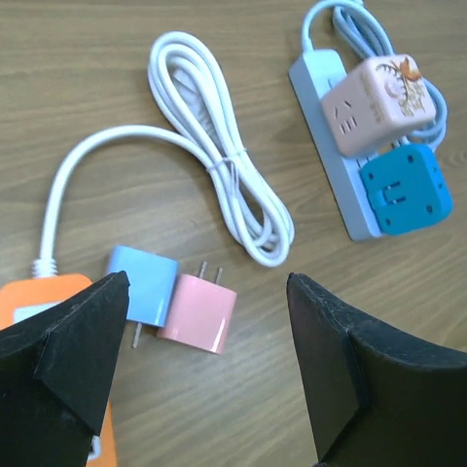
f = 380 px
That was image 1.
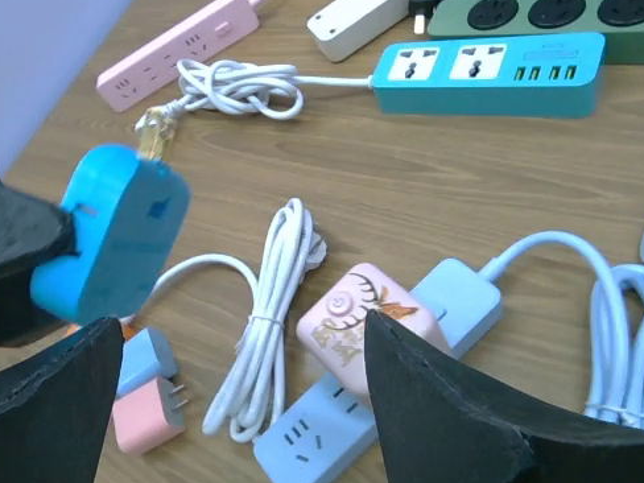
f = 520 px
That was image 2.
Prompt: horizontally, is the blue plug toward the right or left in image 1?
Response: right

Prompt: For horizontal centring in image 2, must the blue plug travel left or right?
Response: right

